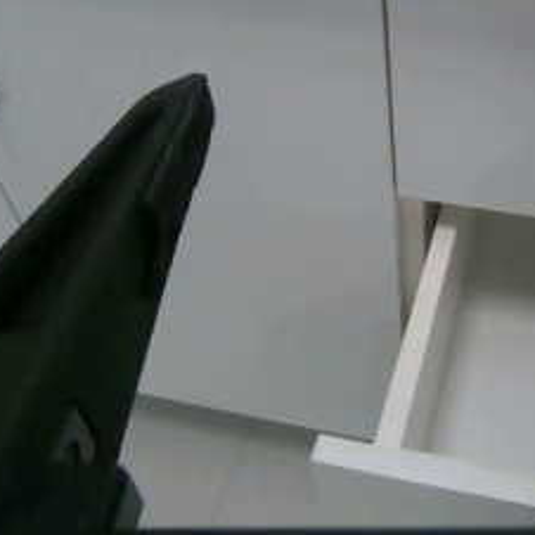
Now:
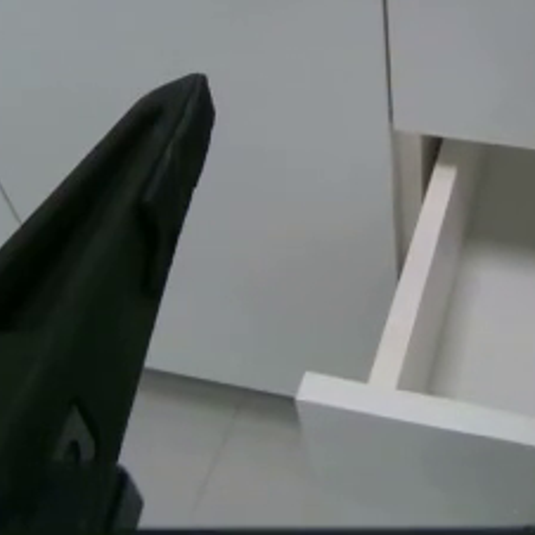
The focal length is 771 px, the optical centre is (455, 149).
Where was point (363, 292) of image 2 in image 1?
[368, 336]
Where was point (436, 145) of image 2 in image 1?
[436, 211]
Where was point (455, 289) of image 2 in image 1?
[454, 336]
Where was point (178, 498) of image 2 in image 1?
[191, 522]
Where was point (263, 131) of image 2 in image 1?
[276, 195]
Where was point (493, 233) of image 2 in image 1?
[490, 284]
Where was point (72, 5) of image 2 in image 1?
[100, 84]
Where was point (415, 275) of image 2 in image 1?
[417, 336]
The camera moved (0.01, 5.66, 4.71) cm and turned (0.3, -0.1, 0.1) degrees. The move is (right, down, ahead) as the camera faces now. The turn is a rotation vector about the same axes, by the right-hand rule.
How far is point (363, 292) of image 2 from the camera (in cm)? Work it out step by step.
Match in image 1: (368, 336)
Lens distortion: small
With the camera's turn undone = (368, 336) rotated by (-0.3, 0.1, -0.1) degrees = (370, 340)
Parallax in y = 340 - 292 = 48 px
Pixels from centre = 340 - 149 = 191 px
Depth = (focal length · move down - pixels from centre · move ahead) / parallax = (771 · 5.66 - 191 · 4.71) / 48 = (4363.86 - 899.61) / 48 = 3464.25 / 48 = 72.2 cm
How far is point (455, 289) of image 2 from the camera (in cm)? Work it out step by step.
Match in image 1: (454, 336)
Lens distortion: small
With the camera's turn undone = (454, 336) rotated by (-0.3, 0.1, -0.1) degrees = (456, 340)
Parallax in y = 340 - 289 = 51 px
Pixels from centre = 340 - 149 = 191 px
Depth = (focal length · move down - pixels from centre · move ahead) / parallax = (771 · 5.66 - 191 · 4.71) / 51 = (4363.86 - 899.61) / 51 = 3464.25 / 51 = 67.9 cm
